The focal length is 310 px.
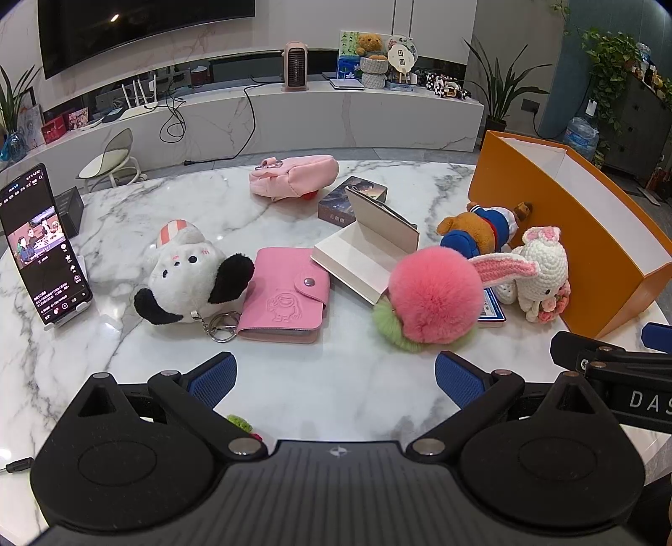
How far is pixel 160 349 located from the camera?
25.6cm

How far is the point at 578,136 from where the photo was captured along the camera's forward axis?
1.524m

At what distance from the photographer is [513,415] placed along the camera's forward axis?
86 mm

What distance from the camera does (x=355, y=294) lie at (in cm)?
31.3

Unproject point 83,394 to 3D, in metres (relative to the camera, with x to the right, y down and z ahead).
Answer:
(-0.080, 0.036, 0.070)

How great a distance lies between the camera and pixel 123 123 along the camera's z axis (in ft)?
3.600

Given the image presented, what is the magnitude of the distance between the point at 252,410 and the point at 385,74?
5.321 feet

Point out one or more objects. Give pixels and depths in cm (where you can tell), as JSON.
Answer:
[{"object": "white plush dog", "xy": [185, 277], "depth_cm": 23.4}, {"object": "white open box", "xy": [361, 256], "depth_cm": 31.0}, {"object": "phone", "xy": [44, 248]}, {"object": "marble table", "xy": [328, 391], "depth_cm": 24.3}, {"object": "pink pouch", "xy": [294, 174], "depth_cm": 34.9}]

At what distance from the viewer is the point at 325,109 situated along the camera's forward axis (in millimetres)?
1313

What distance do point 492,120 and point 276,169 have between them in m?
1.717

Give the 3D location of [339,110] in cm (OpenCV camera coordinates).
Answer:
(0.8, -80.3, 132.9)

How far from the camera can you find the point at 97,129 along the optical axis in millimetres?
1063

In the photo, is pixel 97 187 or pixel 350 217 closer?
pixel 350 217

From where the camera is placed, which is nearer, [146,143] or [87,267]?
[87,267]

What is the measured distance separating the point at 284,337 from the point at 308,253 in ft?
0.305

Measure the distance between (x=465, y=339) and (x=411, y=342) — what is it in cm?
6.1

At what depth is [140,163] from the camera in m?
1.270

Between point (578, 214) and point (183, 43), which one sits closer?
point (578, 214)
